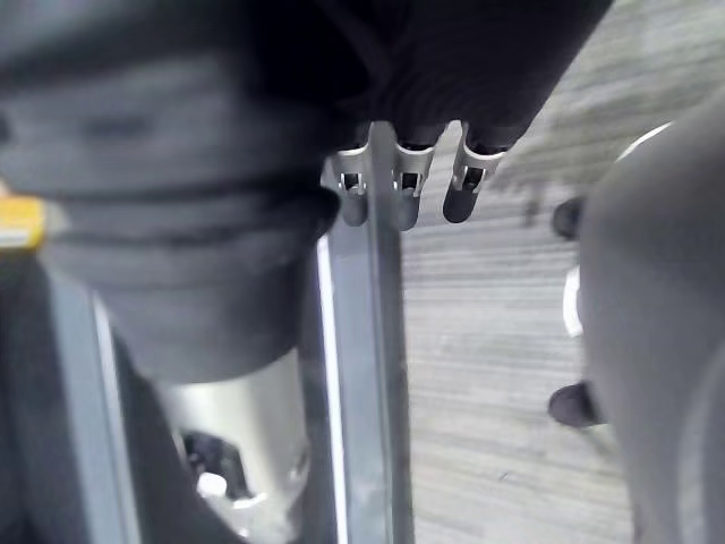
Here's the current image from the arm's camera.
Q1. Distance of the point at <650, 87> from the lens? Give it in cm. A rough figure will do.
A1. Roughly 48 centimeters.

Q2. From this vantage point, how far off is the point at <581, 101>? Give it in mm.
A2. Roughly 514 millimeters.

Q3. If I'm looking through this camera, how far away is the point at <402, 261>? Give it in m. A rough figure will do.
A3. Roughly 0.69 meters.

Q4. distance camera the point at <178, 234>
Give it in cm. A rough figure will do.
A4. Roughly 7 centimeters.

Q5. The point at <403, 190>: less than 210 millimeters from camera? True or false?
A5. True.

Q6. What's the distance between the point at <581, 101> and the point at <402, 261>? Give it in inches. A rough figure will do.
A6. Roughly 15 inches.

